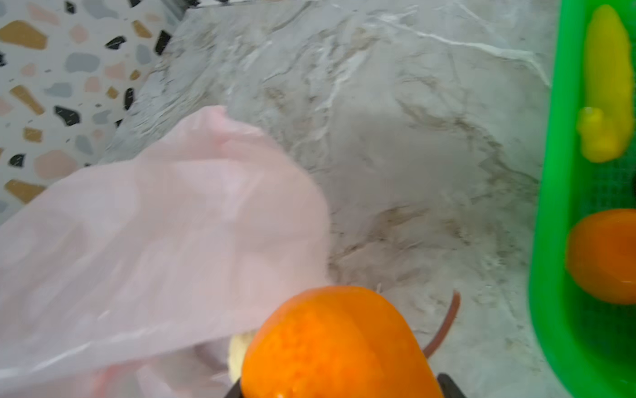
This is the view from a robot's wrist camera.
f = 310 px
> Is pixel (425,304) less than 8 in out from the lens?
No.
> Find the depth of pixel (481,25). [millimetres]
Roughly 364 mm.
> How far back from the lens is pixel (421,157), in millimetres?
I'd say 330 mm.
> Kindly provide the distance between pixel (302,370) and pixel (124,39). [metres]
Close to 0.825 m.
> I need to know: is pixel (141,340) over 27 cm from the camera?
No.
